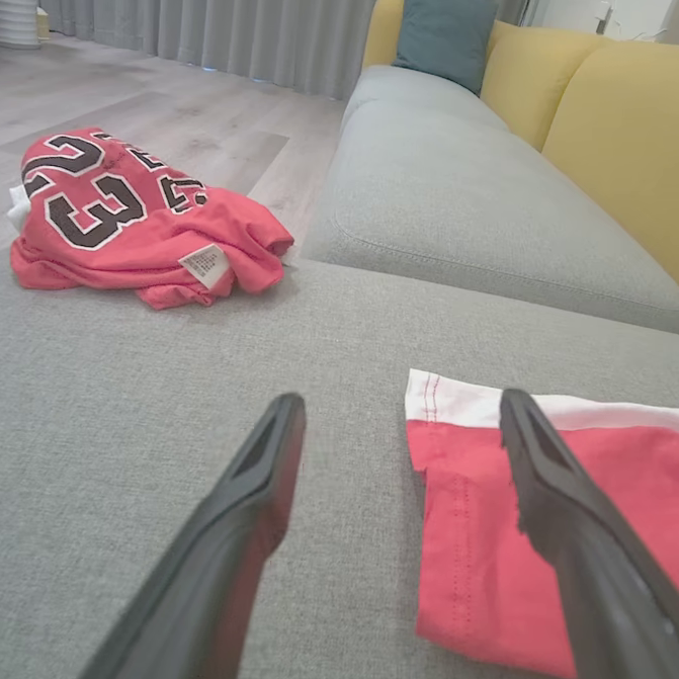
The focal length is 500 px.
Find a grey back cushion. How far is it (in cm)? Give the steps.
Pixel: (446, 24)
Opposite edges: (401, 25), (487, 43)
Span in the image = √((487 - 401)² + (43 - 25)²) = 88 px
True span ≈ 43.7 cm
Depth = focal length · true span / span in the image = 500 · 43.7 / 88 = 248.3 cm
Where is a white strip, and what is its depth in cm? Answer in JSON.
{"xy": [442, 401], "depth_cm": 27.8}
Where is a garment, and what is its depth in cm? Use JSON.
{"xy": [128, 227], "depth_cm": 36.1}
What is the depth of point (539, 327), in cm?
42.9
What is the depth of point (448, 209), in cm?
69.9
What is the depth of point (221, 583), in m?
0.066
